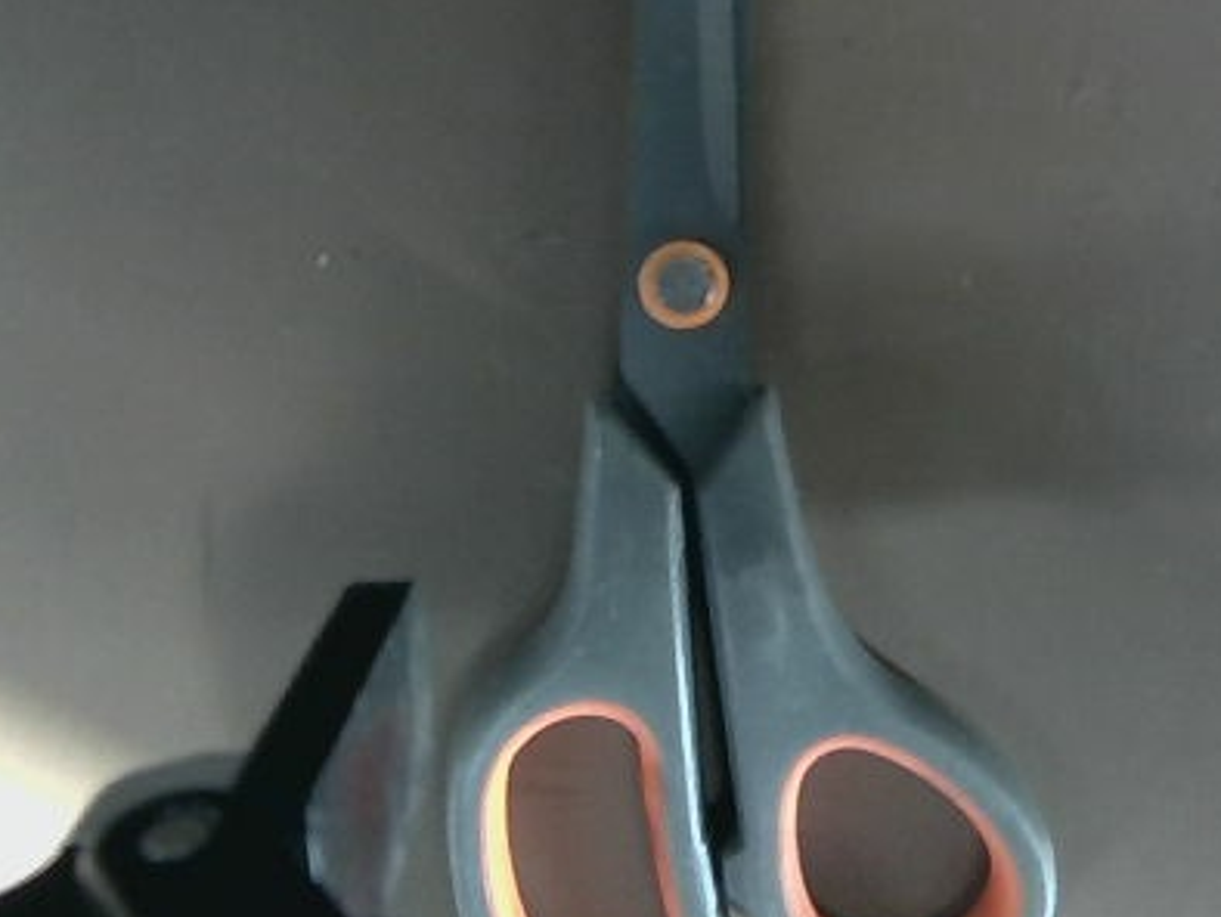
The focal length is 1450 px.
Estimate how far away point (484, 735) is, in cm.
18.2
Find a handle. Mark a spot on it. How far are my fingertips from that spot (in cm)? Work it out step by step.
Where the fingertips would meet: pixel (848, 607), depth ≈ 15.9 cm
Handle: pixel (605, 655), depth ≈ 17.8 cm
Forward = object depth − fingertip depth = 17.8 − 15.9 = 1.9 cm
Right of the fingertips ≈ -2.8 cm
Down from the fingertips ≈ 1.1 cm
Straight-line distance = √(forward² + right² + down²) = √(1.9² + (-2.8)² + 1.1²) = 3.6 cm
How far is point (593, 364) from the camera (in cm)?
18.1
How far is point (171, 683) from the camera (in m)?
0.190
